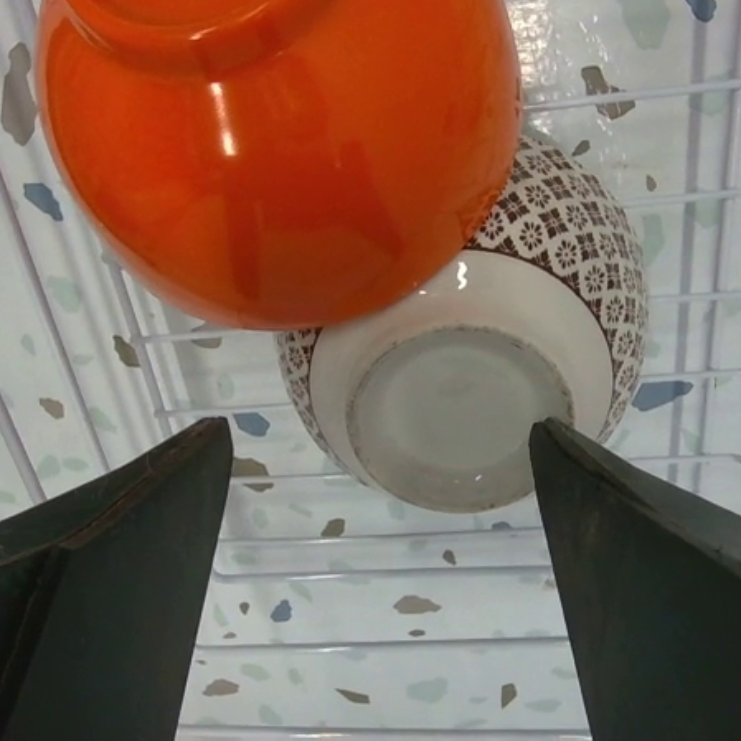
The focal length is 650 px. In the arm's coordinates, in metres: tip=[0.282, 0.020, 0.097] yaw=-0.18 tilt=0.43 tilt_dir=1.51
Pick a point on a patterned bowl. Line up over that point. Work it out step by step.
Patterned bowl: pixel (423, 393)
Going straight down, the gripper lands at: (377, 428)
Gap right in the picture ~ 0.011 m
Gap up in the picture ~ 0.009 m
Picture right, in the arm's axes = (cos(yaw), sin(yaw)) = (cos(-0.18), sin(-0.18)) = (0.984, -0.179)
Picture up, in the arm's axes = (-sin(yaw), cos(yaw)) = (0.179, 0.984)
Move = gap right * picture right + gap up * picture up = 0.011 * (0.984, -0.179) + 0.009 * (0.179, 0.984) = (0.012, 0.007) m
Target = tip + move = (0.282, 0.020) + (0.012, 0.007) = (0.294, 0.027) m
Distance to move = sqrt(0.012**2 + 0.007**2) = 0.014 m
Already lined up (within 0.02 m)? 0.014 < 0.02, so yes
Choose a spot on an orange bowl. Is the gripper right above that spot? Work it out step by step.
Orange bowl: pixel (283, 126)
Going straight down, the gripper lands at: (377, 428)
Gap right in the picture ~ -0.014 m
Gap up in the picture ~ 0.069 m
Picture right, in the arm's axes = (cos(yaw), sin(yaw)) = (cos(-0.18), sin(-0.18)) = (0.984, -0.179)
Picture up, in the arm's axes = (-sin(yaw), cos(yaw)) = (0.179, 0.984)
Move = gap right * picture right + gap up * picture up = -0.014 * (0.984, -0.179) + 0.069 * (0.179, 0.984) = (-0.001, 0.070) m
Target = tip + move = (0.282, 0.020) + (-0.001, 0.070) = (0.281, 0.090) m
Distance to move = sqrt((-0.001)**2 + 0.070**2) = 0.070 m
Lined up (within 0.02 m)? 0.070 >= 0.02, so no
